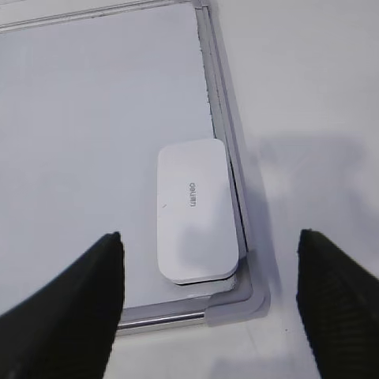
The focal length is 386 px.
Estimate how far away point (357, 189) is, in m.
0.33
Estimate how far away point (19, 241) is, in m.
0.33
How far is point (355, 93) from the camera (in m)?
0.39
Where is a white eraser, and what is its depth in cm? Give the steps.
Location: (195, 209)
Edges: (156, 221), (234, 215)
Span in the image = sqrt((234 - 156)^2 + (221 - 215)^2) = 78 px
True span: about 5.8 cm
Depth = focal length * true span / span in the image = 386 * 5.8 / 78 = 28.7 cm
